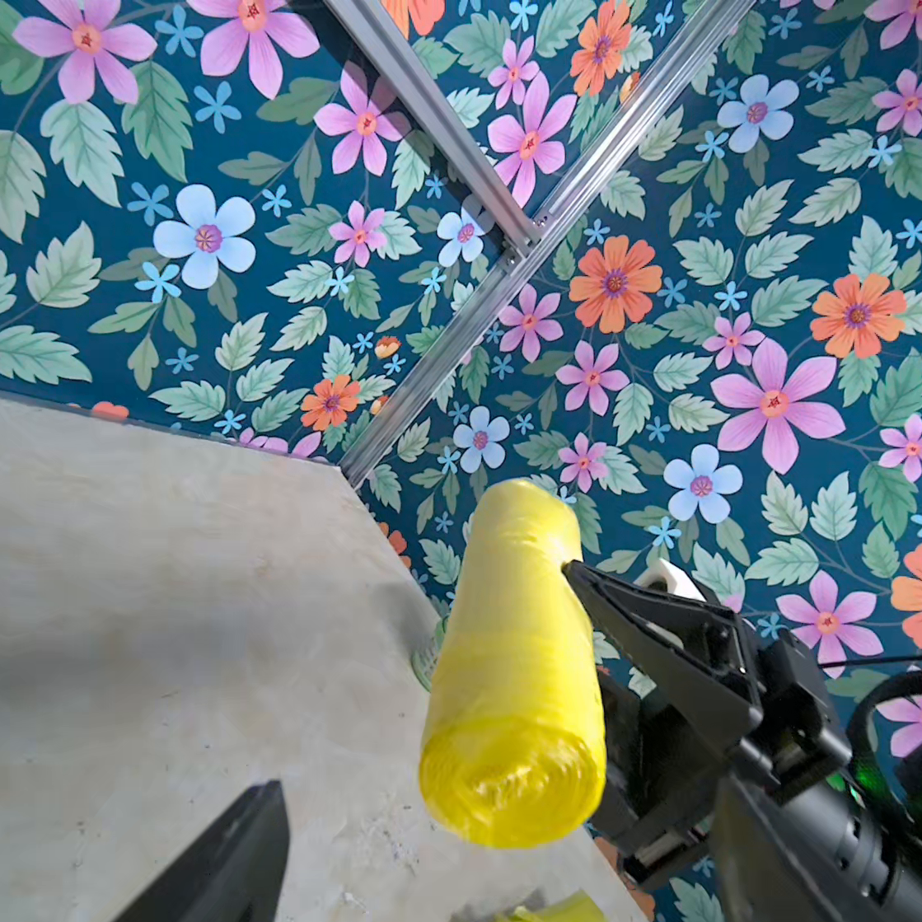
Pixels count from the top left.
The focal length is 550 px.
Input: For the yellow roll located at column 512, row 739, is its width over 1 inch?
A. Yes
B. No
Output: A. Yes
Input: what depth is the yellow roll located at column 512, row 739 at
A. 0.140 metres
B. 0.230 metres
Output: A. 0.140 metres
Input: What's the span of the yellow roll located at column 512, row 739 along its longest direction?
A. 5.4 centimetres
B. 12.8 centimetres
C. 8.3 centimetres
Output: B. 12.8 centimetres
